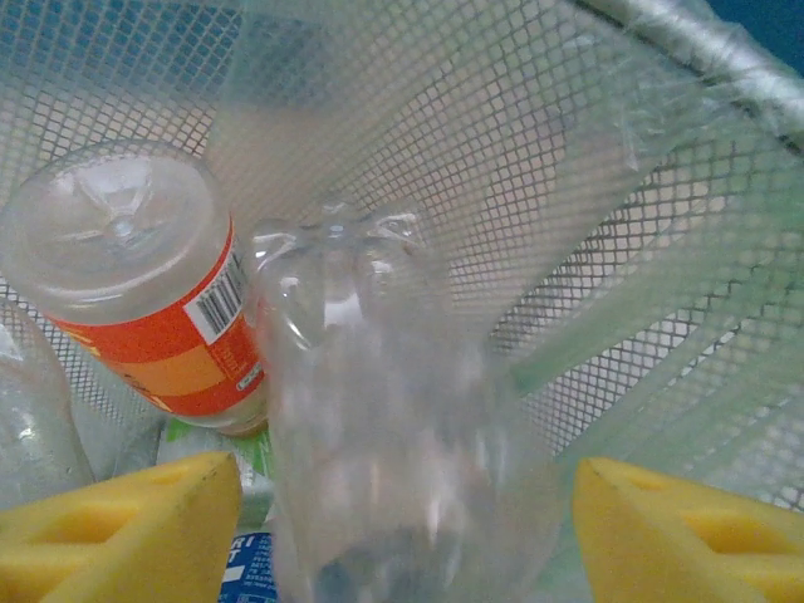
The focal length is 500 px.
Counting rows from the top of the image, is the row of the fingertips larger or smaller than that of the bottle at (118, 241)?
larger
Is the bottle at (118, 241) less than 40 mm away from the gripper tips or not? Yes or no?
no
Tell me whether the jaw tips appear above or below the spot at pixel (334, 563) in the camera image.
above
